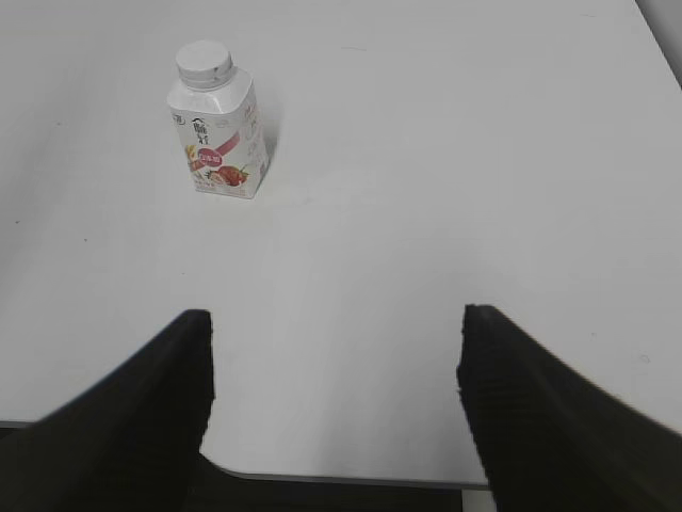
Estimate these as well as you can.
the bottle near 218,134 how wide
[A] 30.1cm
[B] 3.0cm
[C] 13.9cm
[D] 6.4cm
D
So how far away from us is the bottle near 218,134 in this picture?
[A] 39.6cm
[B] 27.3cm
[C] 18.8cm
A
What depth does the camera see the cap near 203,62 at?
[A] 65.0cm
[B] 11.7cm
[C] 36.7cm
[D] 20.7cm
C
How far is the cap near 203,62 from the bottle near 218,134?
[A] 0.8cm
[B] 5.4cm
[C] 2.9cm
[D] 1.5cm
B
